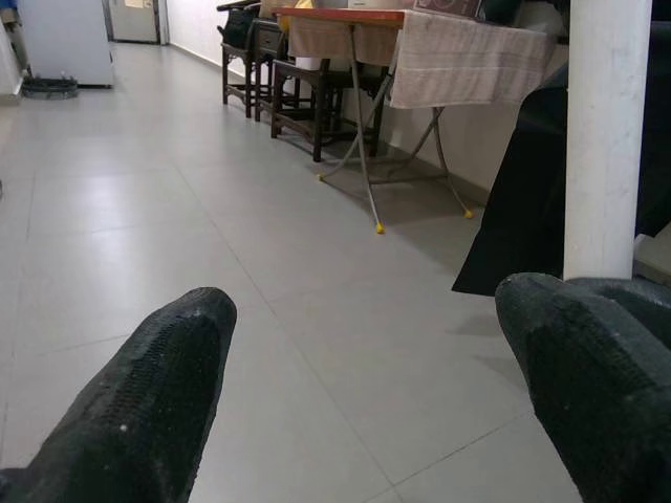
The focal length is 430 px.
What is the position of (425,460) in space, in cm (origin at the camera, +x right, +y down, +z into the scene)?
(16.7, 40.3, 83.2)

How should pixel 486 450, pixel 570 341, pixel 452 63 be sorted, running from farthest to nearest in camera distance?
pixel 452 63, pixel 486 450, pixel 570 341

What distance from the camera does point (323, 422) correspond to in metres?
0.875

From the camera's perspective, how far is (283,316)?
112.7cm

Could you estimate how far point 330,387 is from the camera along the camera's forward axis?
95.0cm

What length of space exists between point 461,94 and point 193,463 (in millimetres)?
1415

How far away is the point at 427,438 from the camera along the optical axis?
86.9 centimetres

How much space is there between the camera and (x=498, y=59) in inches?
52.73

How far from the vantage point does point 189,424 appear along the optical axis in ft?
0.233

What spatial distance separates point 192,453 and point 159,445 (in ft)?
0.038

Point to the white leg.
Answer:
(607,136)

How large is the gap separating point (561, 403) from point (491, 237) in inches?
34.68

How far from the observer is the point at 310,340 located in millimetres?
1063

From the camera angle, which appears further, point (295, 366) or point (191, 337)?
point (295, 366)

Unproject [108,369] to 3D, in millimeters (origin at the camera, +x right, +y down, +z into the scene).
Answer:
(-37, 19, 69)

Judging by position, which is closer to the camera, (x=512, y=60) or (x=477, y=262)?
(x=477, y=262)

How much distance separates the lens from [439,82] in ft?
4.120

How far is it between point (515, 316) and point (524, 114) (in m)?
0.806
